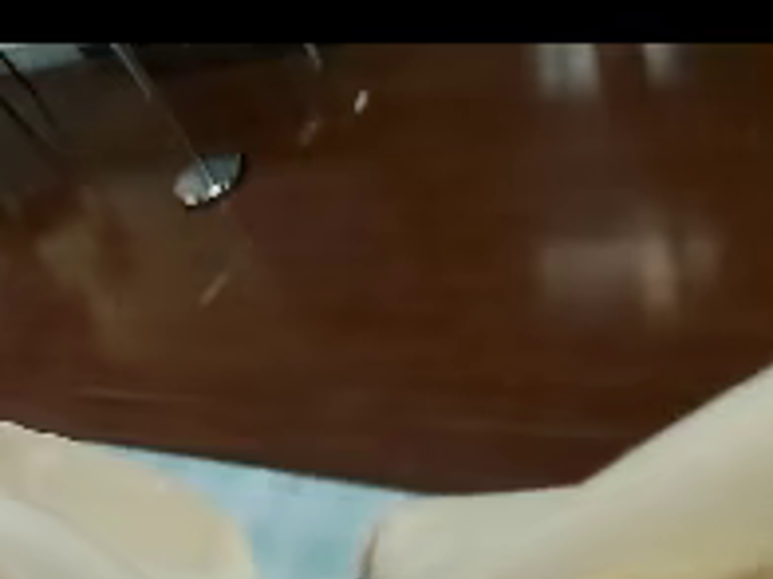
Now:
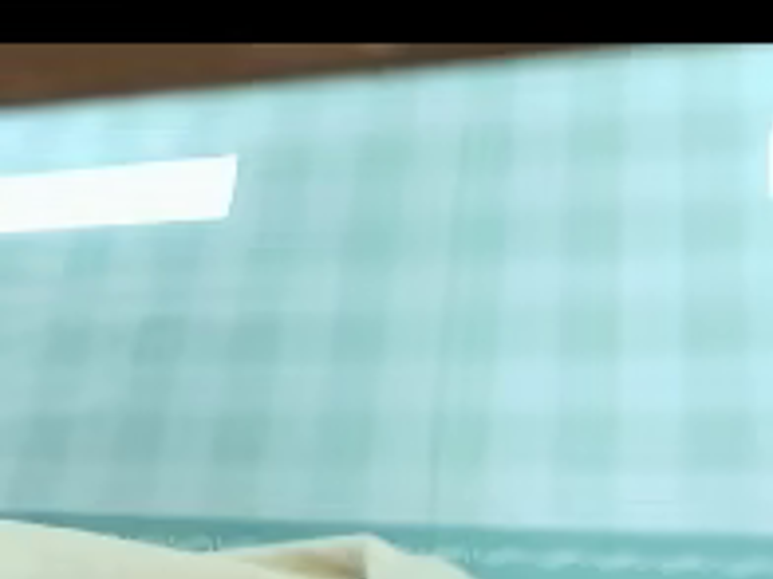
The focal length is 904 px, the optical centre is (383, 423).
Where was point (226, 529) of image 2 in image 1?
out of view
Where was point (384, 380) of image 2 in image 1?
out of view
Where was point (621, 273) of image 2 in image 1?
out of view
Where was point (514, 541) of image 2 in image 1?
out of view
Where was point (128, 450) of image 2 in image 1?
out of view
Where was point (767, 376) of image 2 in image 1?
out of view
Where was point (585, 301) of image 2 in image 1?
out of view
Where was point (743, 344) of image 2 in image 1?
out of view
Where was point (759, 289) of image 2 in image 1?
out of view
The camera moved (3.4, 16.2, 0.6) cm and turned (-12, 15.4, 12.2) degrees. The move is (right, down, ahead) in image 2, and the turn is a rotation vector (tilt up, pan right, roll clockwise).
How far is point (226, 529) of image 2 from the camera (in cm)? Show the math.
Same point in image 1: out of view, so can't triangulate
Depth by eye: about 61.5 cm
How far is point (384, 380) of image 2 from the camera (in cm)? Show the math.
Same point in image 1: out of view, so can't triangulate
Depth by eye: about 62.6 cm
